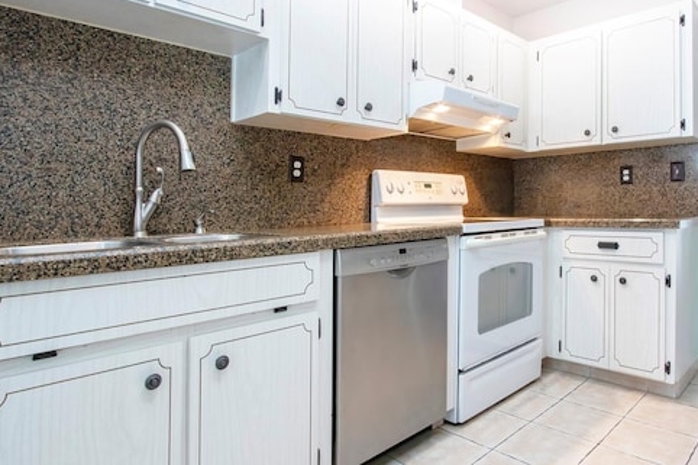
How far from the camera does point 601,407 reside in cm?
224

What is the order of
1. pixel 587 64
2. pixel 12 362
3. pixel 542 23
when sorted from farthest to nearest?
1. pixel 542 23
2. pixel 587 64
3. pixel 12 362

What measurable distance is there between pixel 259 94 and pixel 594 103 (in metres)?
2.09

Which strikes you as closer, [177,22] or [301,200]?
[177,22]

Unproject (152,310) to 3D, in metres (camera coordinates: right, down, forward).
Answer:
(-0.46, 0.19, 1.17)

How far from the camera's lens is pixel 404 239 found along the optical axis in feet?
5.81

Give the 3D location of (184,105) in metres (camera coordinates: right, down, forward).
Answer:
(-0.63, -0.49, 1.90)

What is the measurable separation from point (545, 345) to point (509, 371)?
0.57 m

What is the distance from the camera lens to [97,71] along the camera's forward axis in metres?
1.70

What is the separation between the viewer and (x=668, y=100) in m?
2.50

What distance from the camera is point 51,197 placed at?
161 cm

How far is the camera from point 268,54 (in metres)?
1.81

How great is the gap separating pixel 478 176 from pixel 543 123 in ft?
1.80

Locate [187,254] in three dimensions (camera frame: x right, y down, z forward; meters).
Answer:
(-0.39, 0.05, 1.20)

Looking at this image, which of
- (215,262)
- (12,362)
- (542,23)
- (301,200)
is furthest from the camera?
(542,23)

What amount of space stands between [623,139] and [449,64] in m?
1.17

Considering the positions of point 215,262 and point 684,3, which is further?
point 684,3

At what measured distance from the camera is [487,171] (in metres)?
3.35

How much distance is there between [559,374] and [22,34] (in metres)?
2.95

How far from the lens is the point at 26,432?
102cm

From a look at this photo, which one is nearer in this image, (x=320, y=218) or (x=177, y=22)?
(x=177, y=22)

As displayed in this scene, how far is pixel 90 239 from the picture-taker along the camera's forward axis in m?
1.63

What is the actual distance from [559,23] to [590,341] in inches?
89.0
